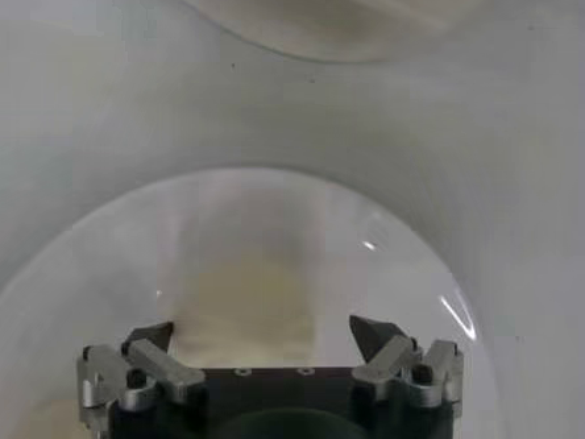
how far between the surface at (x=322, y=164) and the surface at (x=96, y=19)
5.9 in
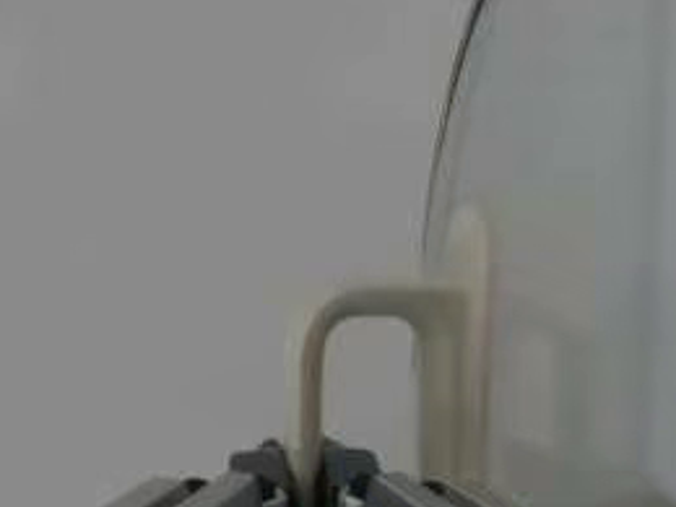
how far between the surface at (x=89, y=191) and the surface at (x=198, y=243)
2.8 in
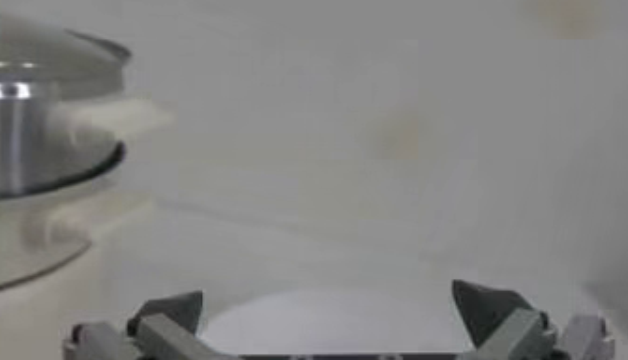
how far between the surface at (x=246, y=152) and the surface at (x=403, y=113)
7.5 in
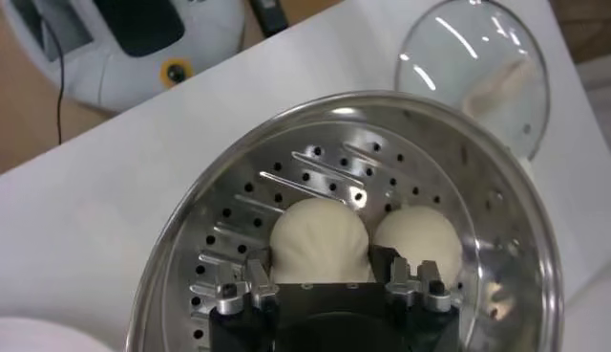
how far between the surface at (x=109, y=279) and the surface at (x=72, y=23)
29.6 in
